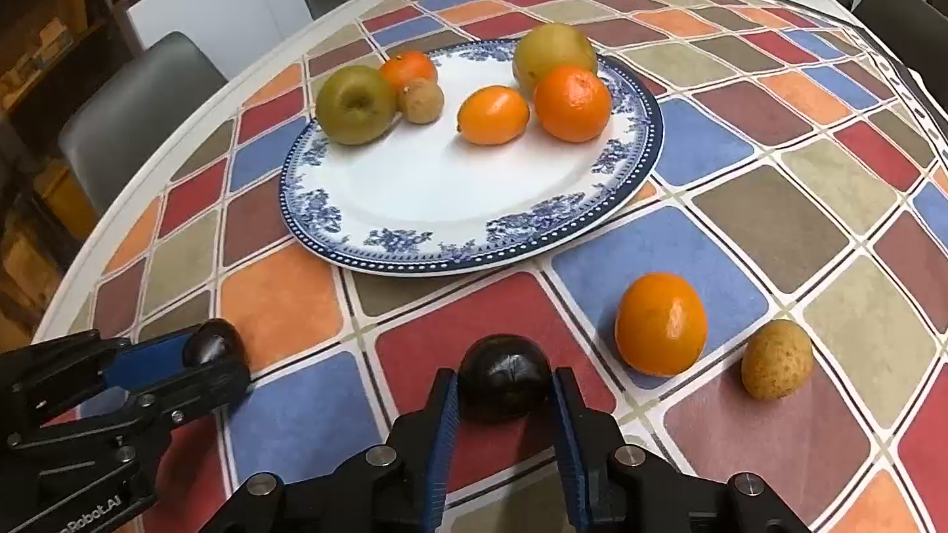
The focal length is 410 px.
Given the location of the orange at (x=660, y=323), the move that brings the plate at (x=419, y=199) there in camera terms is 0.086 m right, 0.050 m down and 0.076 m back.
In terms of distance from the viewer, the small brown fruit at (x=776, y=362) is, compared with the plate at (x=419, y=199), closer.
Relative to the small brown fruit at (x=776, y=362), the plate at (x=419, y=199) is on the left in the image.
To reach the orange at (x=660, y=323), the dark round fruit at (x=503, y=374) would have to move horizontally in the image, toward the right.
